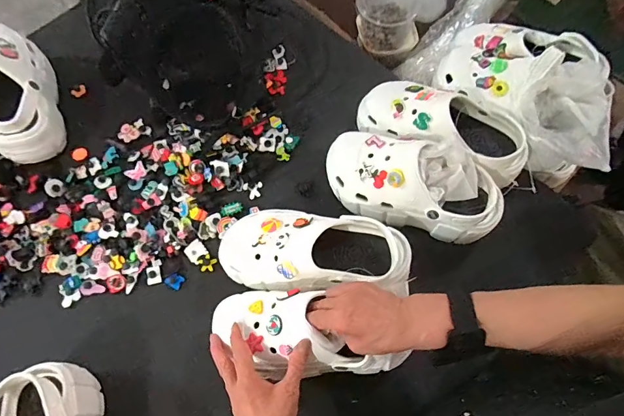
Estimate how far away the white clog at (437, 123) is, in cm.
59.2
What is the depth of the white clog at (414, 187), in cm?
57.6
